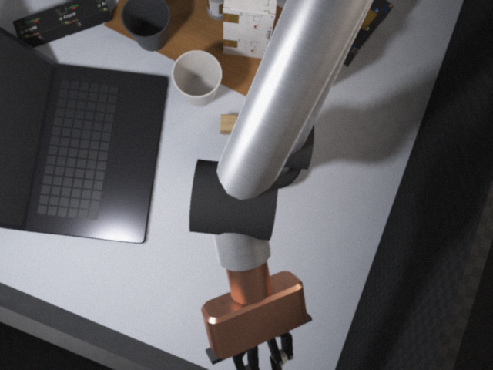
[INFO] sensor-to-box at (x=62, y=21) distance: 35.4 inches
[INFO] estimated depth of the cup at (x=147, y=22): 37.1 inches
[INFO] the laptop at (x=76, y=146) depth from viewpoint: 34.9 inches
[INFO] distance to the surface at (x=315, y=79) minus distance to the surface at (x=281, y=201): -20.4 inches
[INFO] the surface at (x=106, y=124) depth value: 35.3 inches
